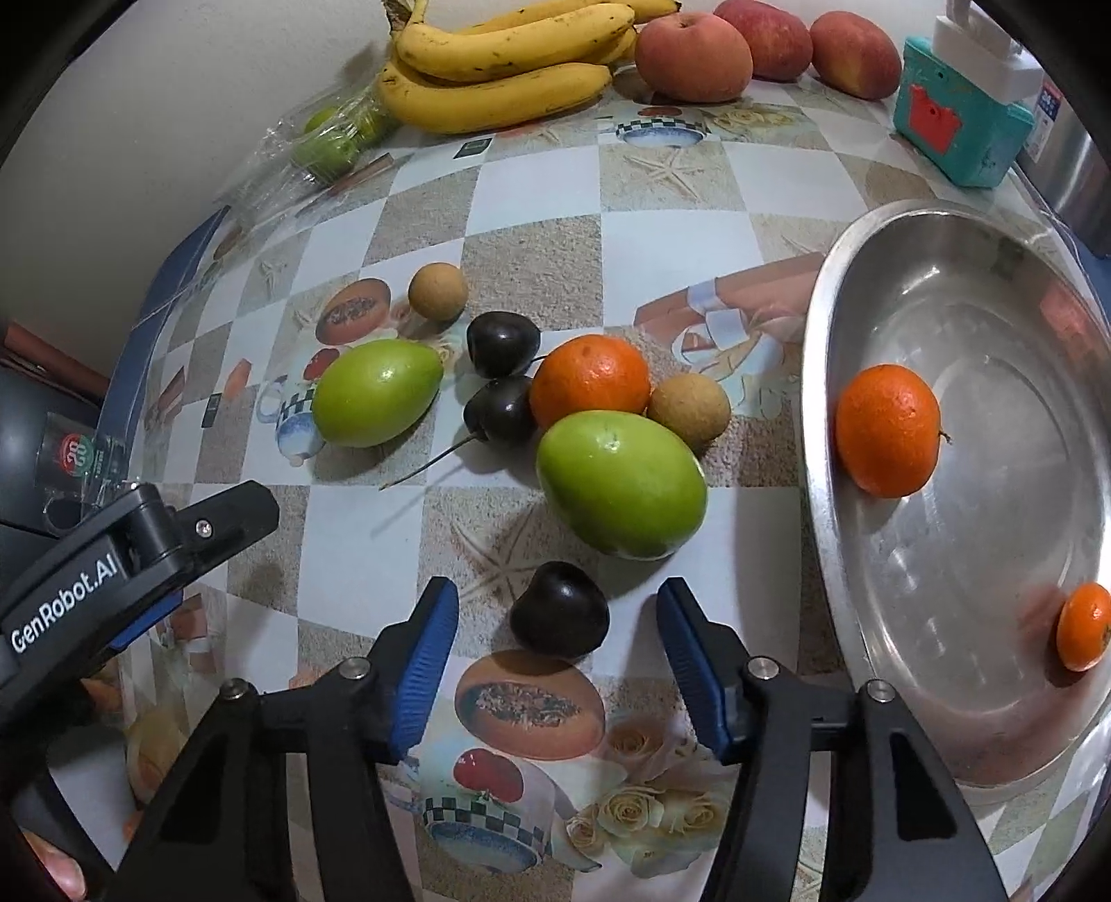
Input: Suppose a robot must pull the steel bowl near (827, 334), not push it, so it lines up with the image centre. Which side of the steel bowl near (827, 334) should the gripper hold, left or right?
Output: Left
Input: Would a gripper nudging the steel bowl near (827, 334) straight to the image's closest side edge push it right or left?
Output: Right
